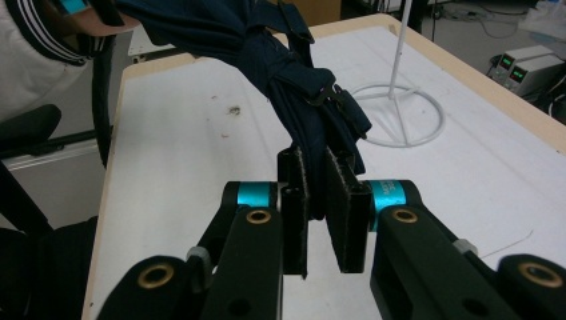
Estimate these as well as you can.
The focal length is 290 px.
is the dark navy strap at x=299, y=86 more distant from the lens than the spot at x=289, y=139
no
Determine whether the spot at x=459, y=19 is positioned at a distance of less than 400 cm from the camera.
yes
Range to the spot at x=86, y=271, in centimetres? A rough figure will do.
~39 cm
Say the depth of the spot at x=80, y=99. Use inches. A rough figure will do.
~65 in
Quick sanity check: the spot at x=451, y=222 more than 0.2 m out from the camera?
yes
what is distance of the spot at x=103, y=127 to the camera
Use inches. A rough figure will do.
~14 in
